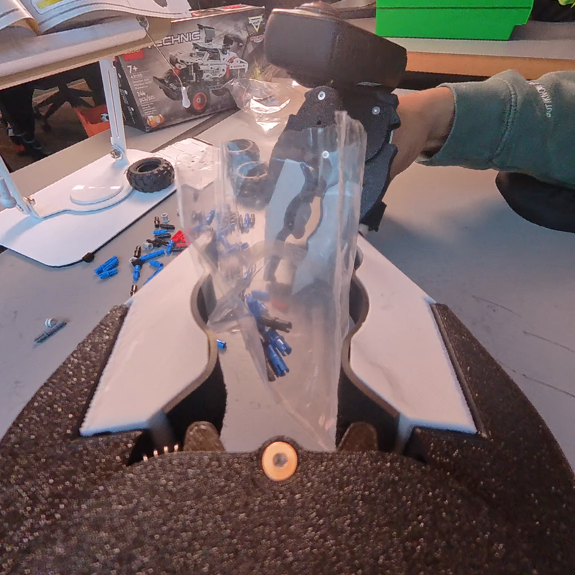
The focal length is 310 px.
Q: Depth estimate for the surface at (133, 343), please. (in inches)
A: 3.2
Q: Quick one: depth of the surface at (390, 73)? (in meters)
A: 0.193
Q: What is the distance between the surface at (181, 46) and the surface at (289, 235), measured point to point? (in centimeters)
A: 54.4
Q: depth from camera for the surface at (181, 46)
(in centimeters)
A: 46.5
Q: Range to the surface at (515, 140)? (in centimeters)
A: 26.0
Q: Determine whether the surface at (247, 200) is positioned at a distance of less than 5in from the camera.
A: yes
